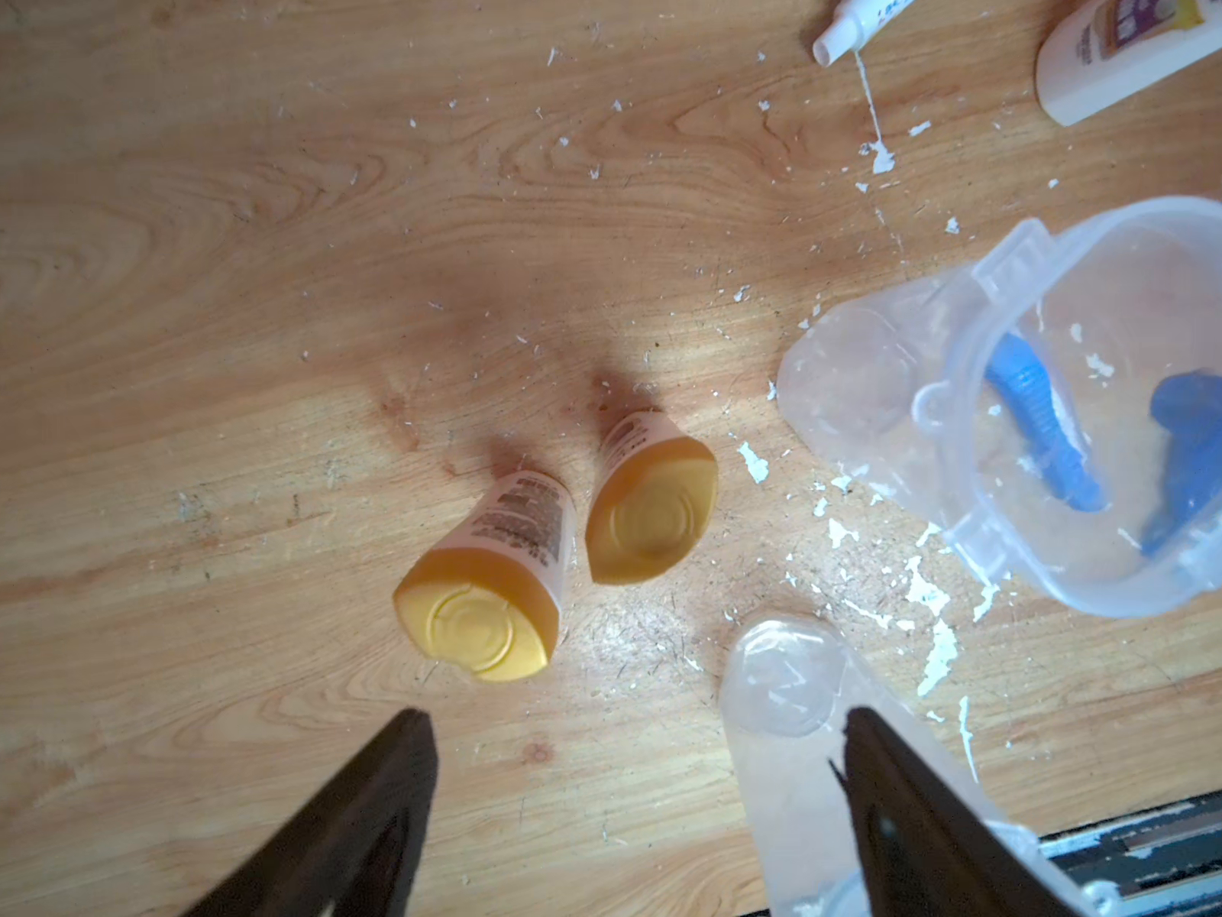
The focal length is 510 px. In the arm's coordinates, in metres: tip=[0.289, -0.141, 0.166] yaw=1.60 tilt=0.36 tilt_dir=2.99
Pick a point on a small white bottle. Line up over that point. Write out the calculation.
Small white bottle: at (1120, 43)
Spot straight below the gripper: (622, 587)
Offset right in the image ≈ 0.190 m
Offset up in the image ≈ 0.181 m
Image right, in the arm's axes = (cos(yaw), sin(yaw)) = (cos(1.60), sin(1.60)) = (-0.029, 1.000)
Image up, in the arm's axes = (-sin(yaw), cos(yaw)) = (-1.000, -0.029)
Move = offset right × image right + offset up × image up = 0.190 × (-0.029, 1.000) + 0.181 × (-1.000, -0.029) = (-0.187, 0.185) m
Goal = tip + move = (0.289, -0.141) + (-0.187, 0.185) = (0.102, 0.044) m
Distance to move = √((-0.187)² + 0.185²) = 0.263 m
Already lined up (within 0.02 m)? 0.263 ≥ 0.02, so no
